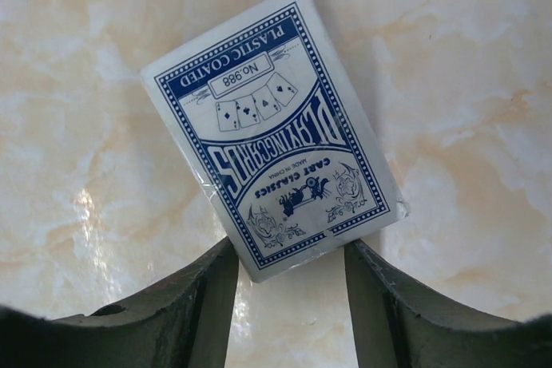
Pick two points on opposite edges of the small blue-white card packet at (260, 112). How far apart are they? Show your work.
Actual span ≈ 8.5 cm
Opposite edges: (219, 25), (326, 252)
Apparent span = √((326 − 219)² + (252 − 25)²) = 251 px
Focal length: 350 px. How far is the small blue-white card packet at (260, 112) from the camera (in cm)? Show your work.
Distance from the camera = focal length × actual span / apparent span = 350 × 8.5 / 251 = 11.9 cm
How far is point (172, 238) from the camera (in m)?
0.152
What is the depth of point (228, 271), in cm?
12.1
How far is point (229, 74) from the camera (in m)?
0.113
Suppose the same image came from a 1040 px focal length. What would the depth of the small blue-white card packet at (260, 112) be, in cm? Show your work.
Distance from the camera = focal length × actual span / apparent span = 1040 × 8.5 / 251 = 35.2 cm
